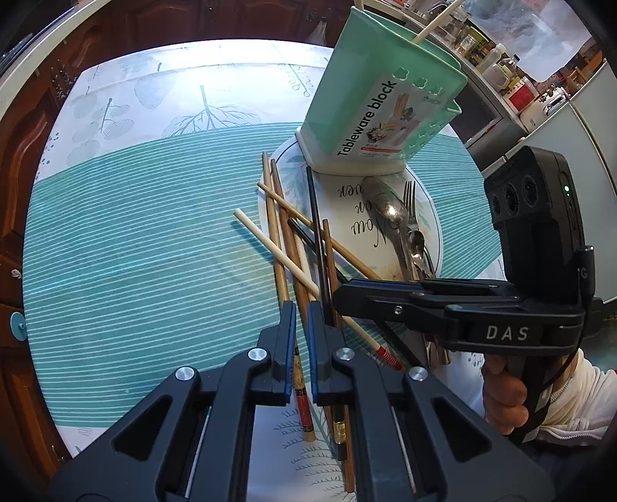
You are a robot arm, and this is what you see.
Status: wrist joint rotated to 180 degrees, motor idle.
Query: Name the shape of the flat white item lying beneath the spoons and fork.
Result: Round
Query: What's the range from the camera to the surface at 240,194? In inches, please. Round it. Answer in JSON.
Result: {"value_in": 8}
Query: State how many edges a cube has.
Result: 12 edges
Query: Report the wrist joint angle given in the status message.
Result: 180 degrees
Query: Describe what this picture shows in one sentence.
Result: A black hand-held gripper reaches over a table where chopsticks, spoons and a fork lie near a green container labelled "Tableware block".
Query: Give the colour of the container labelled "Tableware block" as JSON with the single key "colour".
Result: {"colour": "green"}
